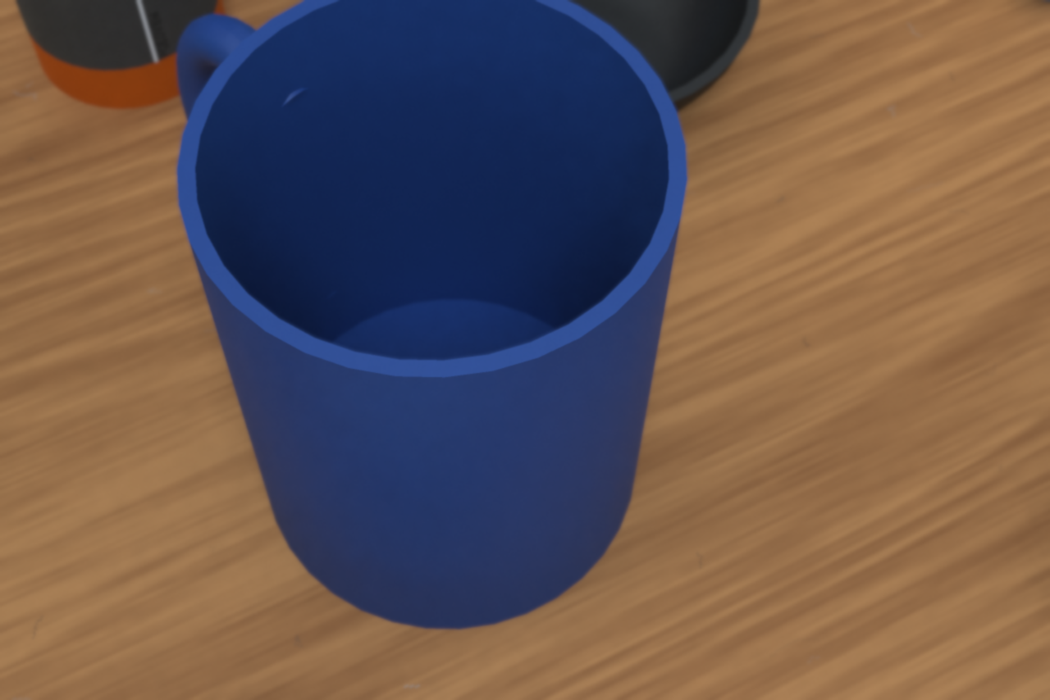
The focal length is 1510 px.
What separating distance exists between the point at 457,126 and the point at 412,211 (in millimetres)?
30

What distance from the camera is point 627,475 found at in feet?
1.01

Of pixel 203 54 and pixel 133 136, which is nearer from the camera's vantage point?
pixel 203 54

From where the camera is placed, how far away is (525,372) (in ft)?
0.76

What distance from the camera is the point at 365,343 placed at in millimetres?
351

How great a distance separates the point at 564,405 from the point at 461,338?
0.353 feet

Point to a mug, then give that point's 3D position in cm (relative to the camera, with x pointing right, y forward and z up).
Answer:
(435, 251), at (-2.0, 34.0, 2.2)

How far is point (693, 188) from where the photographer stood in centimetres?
38.1

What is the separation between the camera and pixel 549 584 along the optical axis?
0.31 m

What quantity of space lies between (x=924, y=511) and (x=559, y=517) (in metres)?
0.10

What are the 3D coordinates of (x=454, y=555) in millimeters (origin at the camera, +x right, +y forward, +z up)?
(-13, 286, -39)

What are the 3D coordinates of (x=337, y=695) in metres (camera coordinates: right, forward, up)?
(-0.039, 0.312, -0.072)

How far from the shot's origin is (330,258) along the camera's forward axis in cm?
32.5

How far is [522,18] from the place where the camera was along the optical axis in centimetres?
27.2

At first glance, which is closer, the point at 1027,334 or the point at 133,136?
the point at 1027,334

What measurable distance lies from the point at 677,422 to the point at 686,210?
60 mm

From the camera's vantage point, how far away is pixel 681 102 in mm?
361

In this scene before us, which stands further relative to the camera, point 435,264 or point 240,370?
point 435,264
